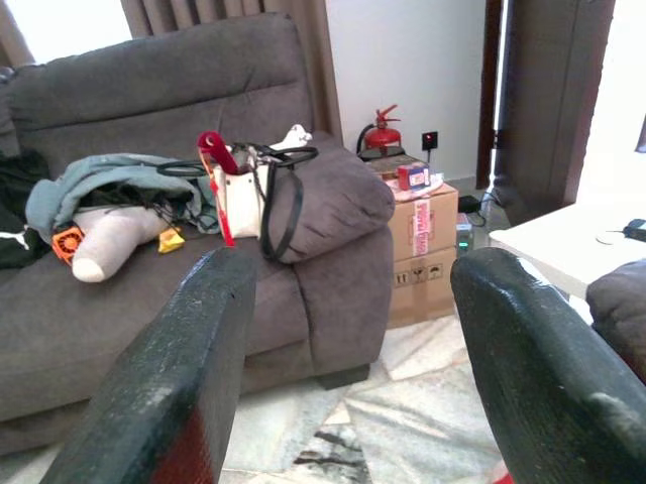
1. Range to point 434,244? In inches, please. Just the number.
44.8
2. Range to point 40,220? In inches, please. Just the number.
36.6
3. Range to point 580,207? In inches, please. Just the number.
42.3
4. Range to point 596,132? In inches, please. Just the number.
39.7
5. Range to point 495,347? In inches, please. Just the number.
3.1
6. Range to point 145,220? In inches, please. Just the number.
35.1
